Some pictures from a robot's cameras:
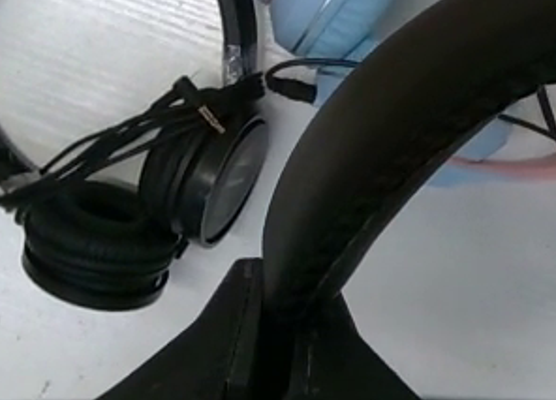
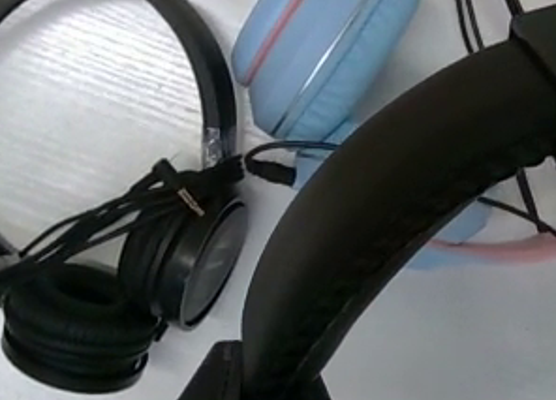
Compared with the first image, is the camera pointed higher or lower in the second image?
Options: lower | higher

higher

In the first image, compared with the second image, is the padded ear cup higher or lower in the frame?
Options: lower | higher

higher

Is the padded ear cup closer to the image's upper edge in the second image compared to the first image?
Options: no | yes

no

